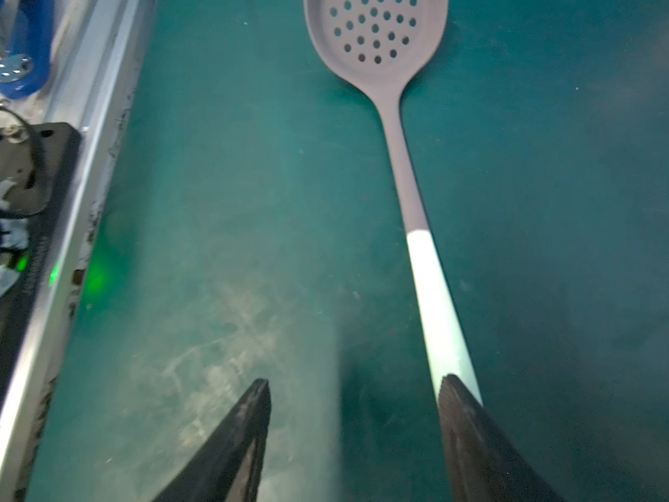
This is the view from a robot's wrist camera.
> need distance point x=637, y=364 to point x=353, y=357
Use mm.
I get 149 mm.
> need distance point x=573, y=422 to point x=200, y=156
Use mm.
I get 265 mm.
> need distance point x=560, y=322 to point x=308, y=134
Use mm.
I get 190 mm.
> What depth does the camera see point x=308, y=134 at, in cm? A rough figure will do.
Approximately 20 cm.
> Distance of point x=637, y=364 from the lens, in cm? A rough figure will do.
The camera is 14 cm from point x=637, y=364.
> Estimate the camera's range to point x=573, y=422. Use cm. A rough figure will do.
It's roughly 14 cm from the lens.
